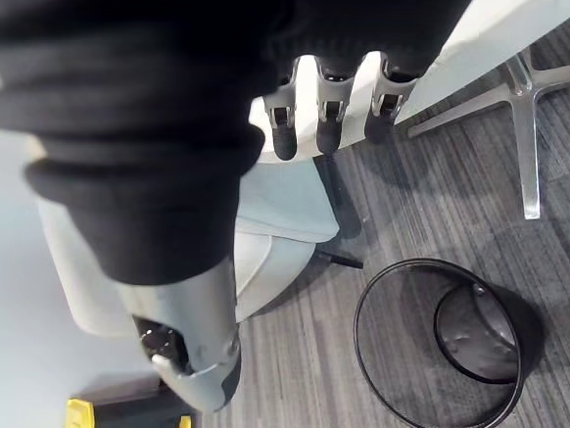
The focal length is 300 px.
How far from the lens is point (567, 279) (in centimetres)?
52.1

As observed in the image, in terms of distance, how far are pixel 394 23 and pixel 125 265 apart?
75mm

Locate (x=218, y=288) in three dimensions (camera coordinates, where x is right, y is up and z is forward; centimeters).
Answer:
(-1.7, -1.9, 7.6)

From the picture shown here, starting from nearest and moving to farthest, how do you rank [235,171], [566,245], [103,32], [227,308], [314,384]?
[103,32], [235,171], [227,308], [566,245], [314,384]

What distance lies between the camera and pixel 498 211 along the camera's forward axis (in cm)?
62.4

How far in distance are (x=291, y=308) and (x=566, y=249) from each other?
0.76m

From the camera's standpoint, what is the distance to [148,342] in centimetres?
7.4

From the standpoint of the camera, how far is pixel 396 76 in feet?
0.38

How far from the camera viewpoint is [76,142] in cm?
4.6

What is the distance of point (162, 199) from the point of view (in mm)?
52

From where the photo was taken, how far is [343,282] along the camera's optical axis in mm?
896

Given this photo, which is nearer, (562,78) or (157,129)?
(157,129)

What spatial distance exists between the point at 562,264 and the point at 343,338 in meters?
0.54

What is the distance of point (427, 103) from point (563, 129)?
0.60 m

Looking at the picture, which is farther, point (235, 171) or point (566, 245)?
point (566, 245)

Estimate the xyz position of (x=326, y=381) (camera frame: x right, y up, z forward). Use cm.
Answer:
(12.4, -50.1, 86.4)

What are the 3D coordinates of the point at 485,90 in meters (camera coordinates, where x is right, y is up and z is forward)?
(0.449, 0.277, 0.673)

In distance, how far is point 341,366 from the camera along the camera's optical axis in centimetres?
84.0

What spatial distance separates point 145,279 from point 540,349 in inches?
28.23

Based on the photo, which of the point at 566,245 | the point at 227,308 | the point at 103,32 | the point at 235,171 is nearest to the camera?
the point at 103,32

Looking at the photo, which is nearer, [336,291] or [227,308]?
[227,308]

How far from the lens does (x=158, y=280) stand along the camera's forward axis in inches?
2.57

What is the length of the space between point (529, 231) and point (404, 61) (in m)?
0.66
